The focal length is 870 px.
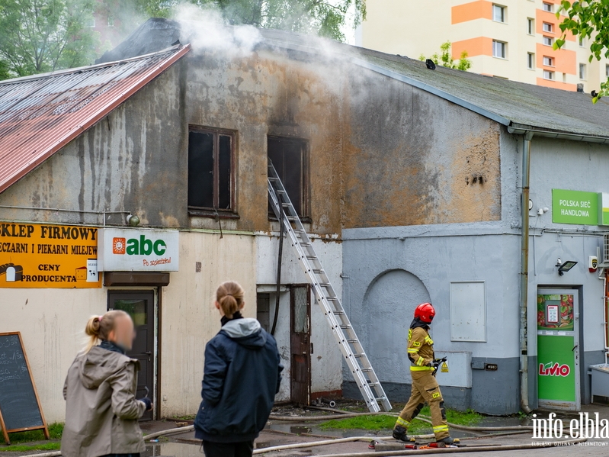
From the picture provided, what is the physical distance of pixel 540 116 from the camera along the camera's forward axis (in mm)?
16397

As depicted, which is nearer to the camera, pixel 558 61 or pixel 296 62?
pixel 296 62

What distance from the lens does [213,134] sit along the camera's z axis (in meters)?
15.3

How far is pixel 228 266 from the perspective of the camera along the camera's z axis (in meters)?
15.2

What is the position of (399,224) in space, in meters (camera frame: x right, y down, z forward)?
(1.76, -0.07, 16.27)

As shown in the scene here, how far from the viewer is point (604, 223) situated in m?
16.2

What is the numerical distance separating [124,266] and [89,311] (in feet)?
2.81

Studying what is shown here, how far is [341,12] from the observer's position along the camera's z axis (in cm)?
3007

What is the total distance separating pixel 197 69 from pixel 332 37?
15357mm

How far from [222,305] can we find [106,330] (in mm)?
844

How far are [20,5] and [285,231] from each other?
18.1 meters

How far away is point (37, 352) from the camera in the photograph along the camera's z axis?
12.7 meters

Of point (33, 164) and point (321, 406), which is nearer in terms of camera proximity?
point (33, 164)

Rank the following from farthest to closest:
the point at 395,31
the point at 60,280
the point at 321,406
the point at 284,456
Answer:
the point at 395,31 > the point at 321,406 > the point at 60,280 > the point at 284,456

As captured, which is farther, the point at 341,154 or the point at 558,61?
the point at 558,61

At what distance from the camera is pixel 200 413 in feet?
19.8

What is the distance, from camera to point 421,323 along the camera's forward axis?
11328mm

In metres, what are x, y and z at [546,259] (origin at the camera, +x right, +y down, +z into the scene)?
(4.21, 0.54, 15.20)

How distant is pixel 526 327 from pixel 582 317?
1.67m

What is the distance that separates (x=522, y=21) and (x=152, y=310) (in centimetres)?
4137

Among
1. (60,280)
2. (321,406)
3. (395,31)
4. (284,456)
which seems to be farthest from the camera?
(395,31)

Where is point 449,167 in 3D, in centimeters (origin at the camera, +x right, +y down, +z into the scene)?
(256, -108, 1545)

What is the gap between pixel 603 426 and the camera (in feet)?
44.6
